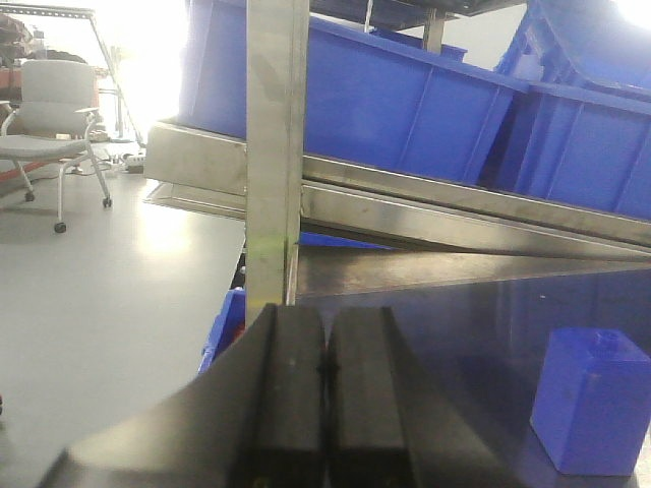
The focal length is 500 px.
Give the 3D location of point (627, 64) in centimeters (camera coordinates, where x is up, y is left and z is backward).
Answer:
(28.1, -56.3, -89.5)

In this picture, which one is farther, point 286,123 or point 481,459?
point 286,123

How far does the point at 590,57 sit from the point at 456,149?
1.330 feet

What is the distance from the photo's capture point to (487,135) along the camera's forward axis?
0.689m

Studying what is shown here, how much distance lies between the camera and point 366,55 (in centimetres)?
62.2

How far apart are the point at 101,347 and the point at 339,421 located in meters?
1.597

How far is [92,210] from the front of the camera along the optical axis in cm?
265.9

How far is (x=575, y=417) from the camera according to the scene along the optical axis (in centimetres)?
26.4

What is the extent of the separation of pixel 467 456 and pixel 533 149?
0.671 meters

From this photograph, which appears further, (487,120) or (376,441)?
(487,120)

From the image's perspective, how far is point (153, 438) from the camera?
0.216 ft

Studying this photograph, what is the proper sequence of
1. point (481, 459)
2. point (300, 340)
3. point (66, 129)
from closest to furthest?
point (481, 459)
point (300, 340)
point (66, 129)

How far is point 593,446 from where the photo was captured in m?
0.268

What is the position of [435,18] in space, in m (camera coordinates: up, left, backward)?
(0.535, -0.332, -1.327)

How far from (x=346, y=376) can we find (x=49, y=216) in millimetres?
2799

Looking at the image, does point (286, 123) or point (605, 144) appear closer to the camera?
point (286, 123)

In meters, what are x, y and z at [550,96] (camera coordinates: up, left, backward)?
(0.160, -0.304, -0.638)

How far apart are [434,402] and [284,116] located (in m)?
0.475

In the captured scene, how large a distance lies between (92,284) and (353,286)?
1652 millimetres

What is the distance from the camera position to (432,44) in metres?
1.063

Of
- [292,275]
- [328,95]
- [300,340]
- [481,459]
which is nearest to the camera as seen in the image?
[481,459]

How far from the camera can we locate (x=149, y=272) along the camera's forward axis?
2.000 metres

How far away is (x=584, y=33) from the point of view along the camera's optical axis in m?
0.877
